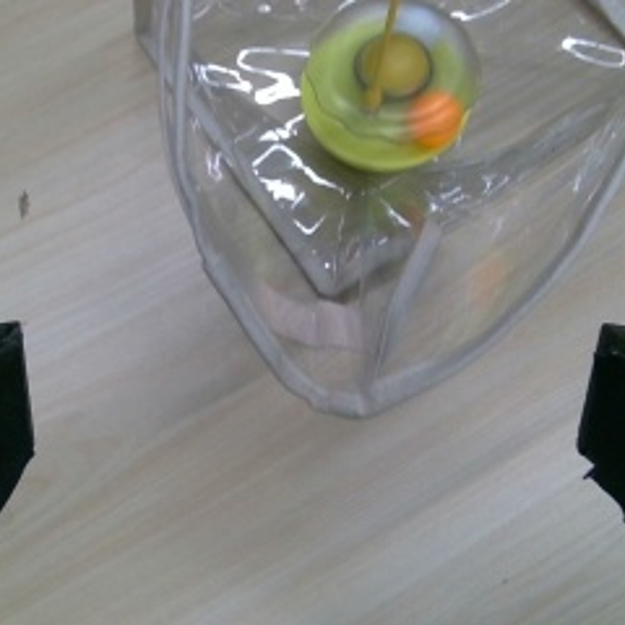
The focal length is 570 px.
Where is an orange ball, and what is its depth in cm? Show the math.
Pixel: (433, 118)
Opposite edges: (434, 92), (434, 149)
Size in the image = 149 - 92 = 57 px
True size ≈ 2.7 cm
Distance from the camera = focal length × true size / size in the image = 570 × 2.7 / 57 = 27.0 cm
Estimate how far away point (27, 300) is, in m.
0.309
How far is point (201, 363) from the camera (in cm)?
29.9
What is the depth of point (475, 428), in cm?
28.7
